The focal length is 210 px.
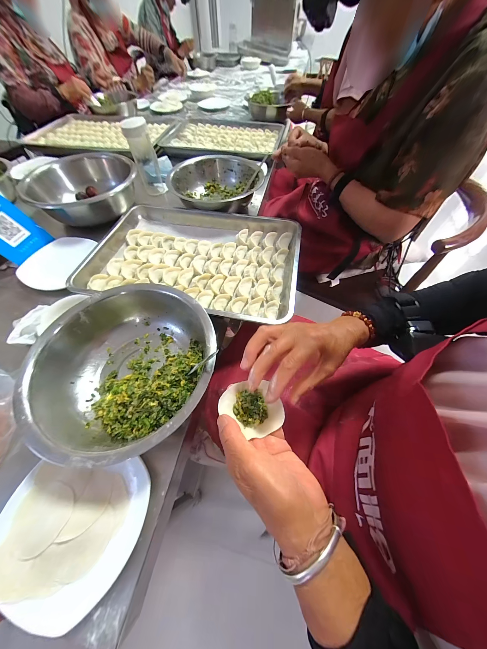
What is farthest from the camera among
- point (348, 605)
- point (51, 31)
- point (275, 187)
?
point (51, 31)

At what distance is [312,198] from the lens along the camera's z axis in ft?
2.178

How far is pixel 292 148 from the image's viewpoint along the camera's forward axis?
1.800 ft

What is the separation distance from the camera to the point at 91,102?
1069mm

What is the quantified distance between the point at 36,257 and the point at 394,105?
0.885 meters

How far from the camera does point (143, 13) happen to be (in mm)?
1586

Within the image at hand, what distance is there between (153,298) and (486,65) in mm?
656

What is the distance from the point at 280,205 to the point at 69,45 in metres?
1.773

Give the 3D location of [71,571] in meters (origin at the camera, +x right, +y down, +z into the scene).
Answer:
(-0.204, 0.294, 0.251)

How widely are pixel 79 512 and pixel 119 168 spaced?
0.868 metres

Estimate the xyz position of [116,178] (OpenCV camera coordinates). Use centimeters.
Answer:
(-40.9, -47.2, 68.2)

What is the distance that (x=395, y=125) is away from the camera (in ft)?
1.443

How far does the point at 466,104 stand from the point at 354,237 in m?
0.273

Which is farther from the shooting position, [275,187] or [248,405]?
[275,187]

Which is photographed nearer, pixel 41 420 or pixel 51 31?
pixel 41 420

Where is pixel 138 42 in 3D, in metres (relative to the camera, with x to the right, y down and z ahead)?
(-0.709, -1.913, 1.434)

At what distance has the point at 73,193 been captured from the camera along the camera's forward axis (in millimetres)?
671

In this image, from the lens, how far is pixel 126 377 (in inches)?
15.17

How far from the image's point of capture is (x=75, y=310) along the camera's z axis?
1.224ft

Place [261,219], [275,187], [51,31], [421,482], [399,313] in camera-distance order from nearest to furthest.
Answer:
[421,482]
[399,313]
[261,219]
[275,187]
[51,31]

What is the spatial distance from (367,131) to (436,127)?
0.513ft

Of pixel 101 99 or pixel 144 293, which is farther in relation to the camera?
pixel 101 99

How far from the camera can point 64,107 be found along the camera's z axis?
41.50 inches
